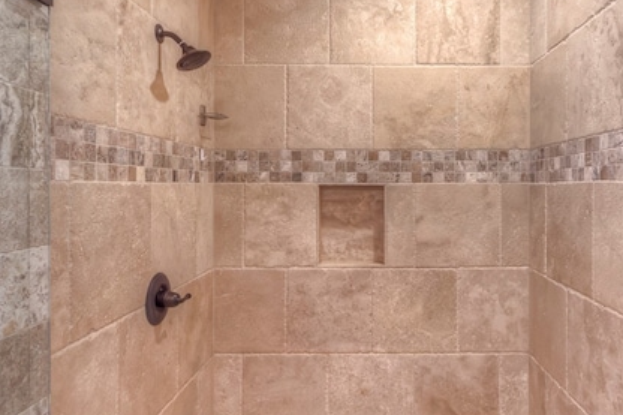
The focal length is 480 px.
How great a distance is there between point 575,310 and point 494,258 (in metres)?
0.53

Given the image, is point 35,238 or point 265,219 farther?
point 265,219

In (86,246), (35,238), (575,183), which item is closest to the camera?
(35,238)

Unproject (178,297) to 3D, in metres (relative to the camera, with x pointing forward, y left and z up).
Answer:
(1.61, 0.41, -0.28)

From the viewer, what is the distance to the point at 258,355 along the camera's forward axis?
85.8 inches

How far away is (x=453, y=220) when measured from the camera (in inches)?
80.4

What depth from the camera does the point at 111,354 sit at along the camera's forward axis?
53.5 inches

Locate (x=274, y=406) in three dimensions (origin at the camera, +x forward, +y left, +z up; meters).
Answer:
(2.18, 0.15, -0.86)

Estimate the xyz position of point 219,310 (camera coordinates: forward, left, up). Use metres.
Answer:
(2.20, 0.39, -0.45)

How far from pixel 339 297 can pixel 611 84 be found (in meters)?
1.36

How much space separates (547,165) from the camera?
177 centimetres

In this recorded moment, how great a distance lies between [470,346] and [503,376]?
19 cm

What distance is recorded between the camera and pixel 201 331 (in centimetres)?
205

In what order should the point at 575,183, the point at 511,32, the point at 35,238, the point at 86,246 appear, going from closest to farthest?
1. the point at 35,238
2. the point at 86,246
3. the point at 575,183
4. the point at 511,32

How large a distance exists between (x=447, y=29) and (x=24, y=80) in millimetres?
1621

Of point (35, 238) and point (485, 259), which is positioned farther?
point (485, 259)

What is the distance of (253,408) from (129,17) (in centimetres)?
163

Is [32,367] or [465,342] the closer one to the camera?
[32,367]

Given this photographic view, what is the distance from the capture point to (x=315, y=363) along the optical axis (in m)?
2.15

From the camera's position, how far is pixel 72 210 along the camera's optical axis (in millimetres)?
1172

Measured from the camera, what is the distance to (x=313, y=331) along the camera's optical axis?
2.14m

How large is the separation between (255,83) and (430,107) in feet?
2.55

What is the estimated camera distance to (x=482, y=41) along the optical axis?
198 cm
